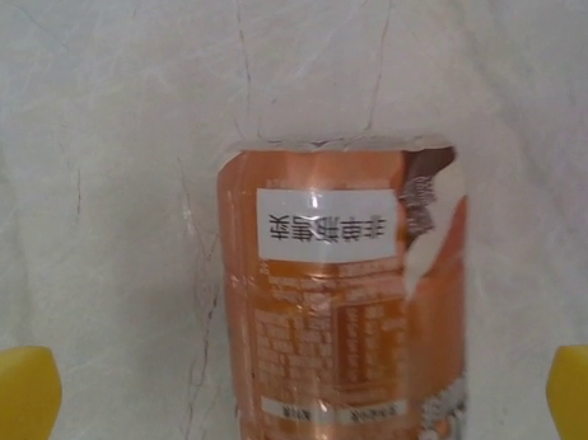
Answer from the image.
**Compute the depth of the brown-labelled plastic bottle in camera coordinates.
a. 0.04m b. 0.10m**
b

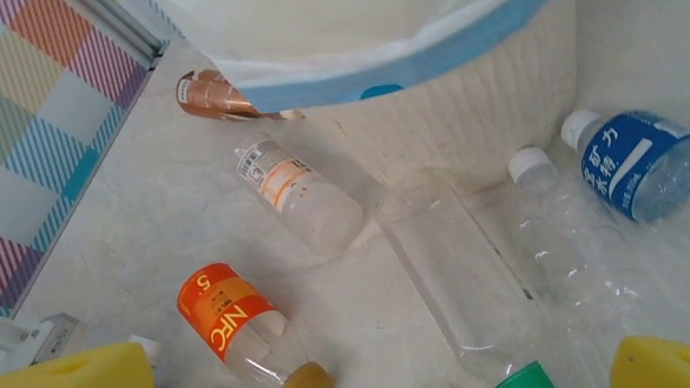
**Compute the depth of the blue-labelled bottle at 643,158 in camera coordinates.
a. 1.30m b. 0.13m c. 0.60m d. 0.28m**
d

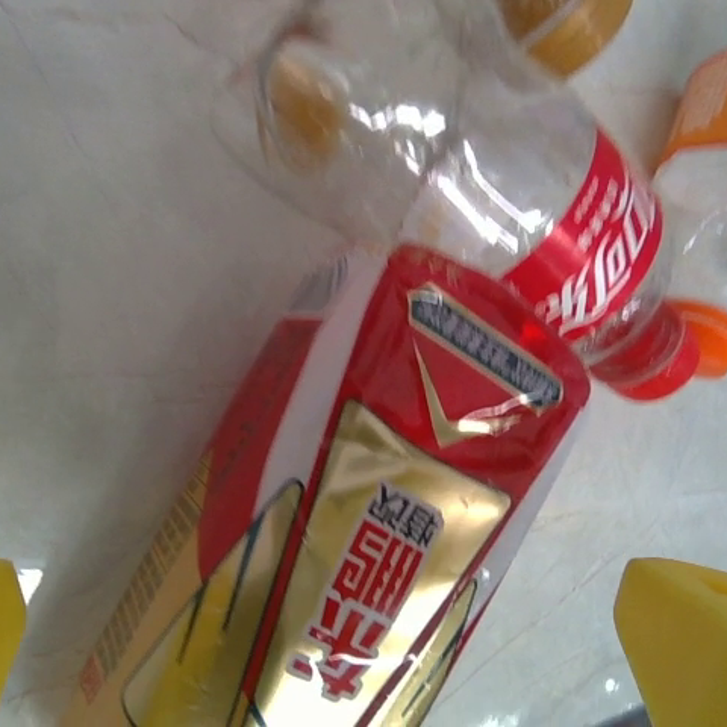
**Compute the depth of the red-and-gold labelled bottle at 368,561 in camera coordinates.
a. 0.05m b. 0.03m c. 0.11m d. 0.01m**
c

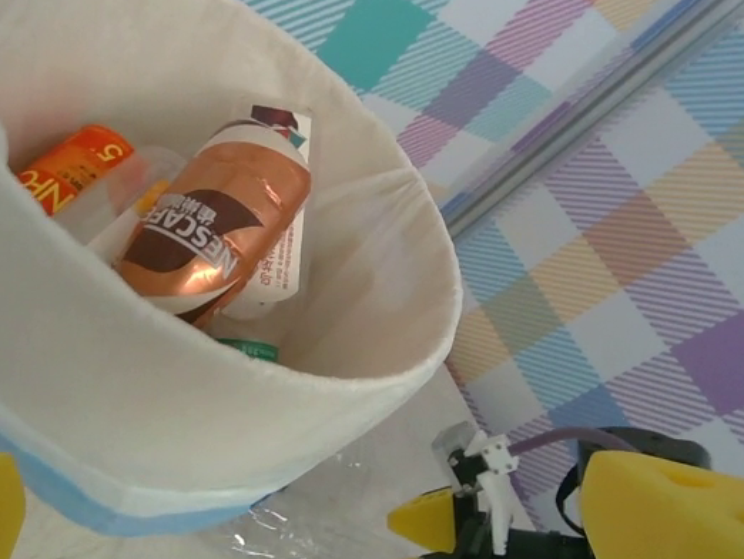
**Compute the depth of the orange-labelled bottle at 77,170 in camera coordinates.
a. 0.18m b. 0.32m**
b

